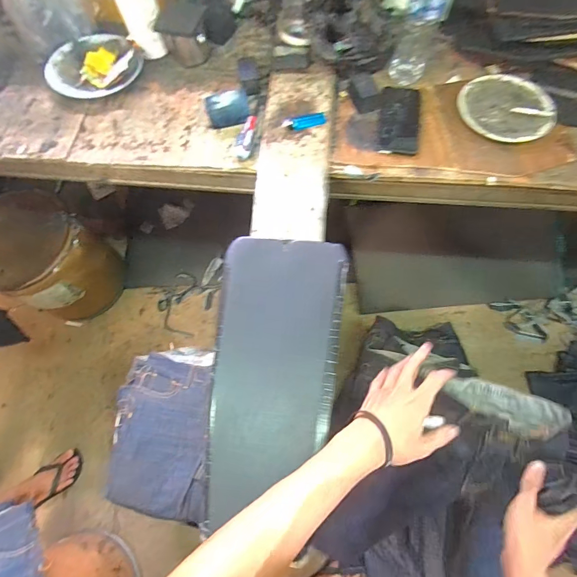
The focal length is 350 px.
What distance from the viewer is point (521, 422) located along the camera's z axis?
666 mm

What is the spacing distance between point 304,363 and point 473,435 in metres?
0.380

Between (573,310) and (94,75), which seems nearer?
(94,75)

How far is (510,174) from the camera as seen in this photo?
2.125 feet

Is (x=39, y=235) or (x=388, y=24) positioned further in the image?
(x=39, y=235)

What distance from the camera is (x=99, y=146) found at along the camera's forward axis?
0.703 m

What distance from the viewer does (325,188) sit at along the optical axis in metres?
0.625

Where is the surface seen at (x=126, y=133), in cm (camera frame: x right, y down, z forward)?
(-33.2, -31.6, 71.9)

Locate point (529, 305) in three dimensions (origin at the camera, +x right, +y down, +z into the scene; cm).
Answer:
(96.7, 6.8, 141.5)

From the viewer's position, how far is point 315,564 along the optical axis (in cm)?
115.5

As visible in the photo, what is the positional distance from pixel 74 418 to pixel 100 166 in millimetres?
1057

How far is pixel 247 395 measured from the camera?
1.679 ft

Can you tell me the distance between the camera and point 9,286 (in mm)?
1173

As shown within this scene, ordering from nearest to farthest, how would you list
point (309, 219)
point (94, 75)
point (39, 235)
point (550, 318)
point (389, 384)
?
1. point (389, 384)
2. point (309, 219)
3. point (94, 75)
4. point (39, 235)
5. point (550, 318)

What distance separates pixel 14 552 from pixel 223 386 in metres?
0.752

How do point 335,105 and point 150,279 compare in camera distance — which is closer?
point 335,105

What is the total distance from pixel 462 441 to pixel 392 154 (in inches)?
22.16

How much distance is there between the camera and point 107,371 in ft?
4.502

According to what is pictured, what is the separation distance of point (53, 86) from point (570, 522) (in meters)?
1.165

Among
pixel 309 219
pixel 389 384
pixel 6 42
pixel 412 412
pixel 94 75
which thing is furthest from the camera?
pixel 6 42

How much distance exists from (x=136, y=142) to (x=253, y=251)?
36.6 cm

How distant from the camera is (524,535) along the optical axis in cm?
45.4

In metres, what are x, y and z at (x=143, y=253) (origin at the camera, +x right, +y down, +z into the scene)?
(-0.639, -0.156, 1.549)
